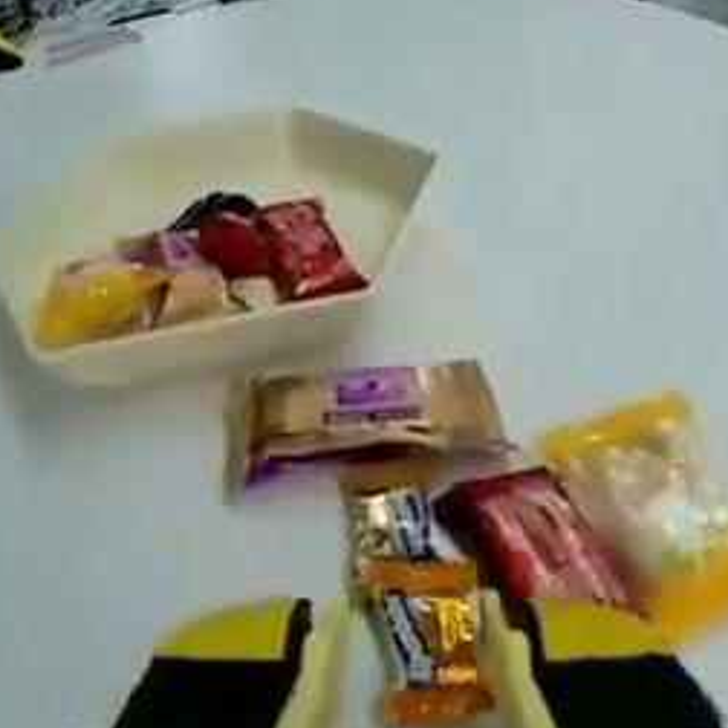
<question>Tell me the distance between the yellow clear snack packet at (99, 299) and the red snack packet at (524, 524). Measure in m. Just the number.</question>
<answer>0.157</answer>
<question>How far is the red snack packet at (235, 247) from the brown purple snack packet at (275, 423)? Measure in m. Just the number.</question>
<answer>0.098</answer>
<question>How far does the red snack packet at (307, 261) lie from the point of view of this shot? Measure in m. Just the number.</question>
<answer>0.234</answer>
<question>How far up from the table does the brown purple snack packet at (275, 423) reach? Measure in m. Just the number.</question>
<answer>0.020</answer>
